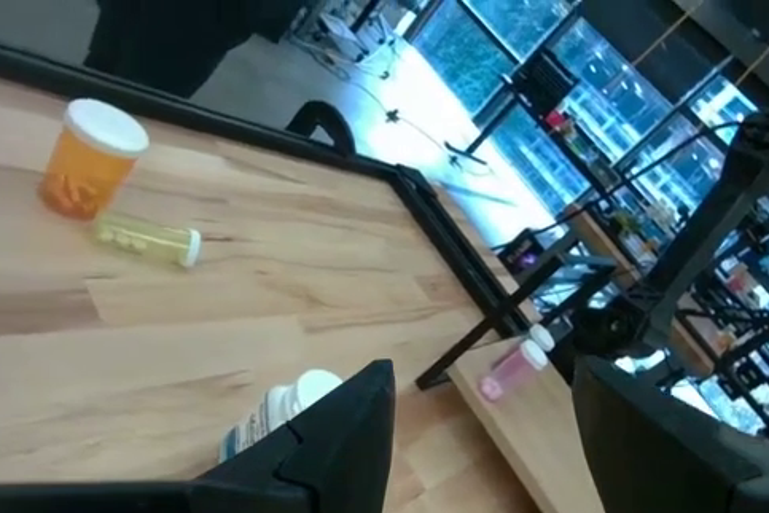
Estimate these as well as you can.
Question: If you index the photo as a matrix with rows counted from the top, does the yellow vial at [150, 239] sit in an earlier row than the orange vial at [104, 137]?
Answer: no

Question: Should someone who says the orange vial at [104, 137] appears left of the gripper in the wrist camera view be corrected?
Answer: no

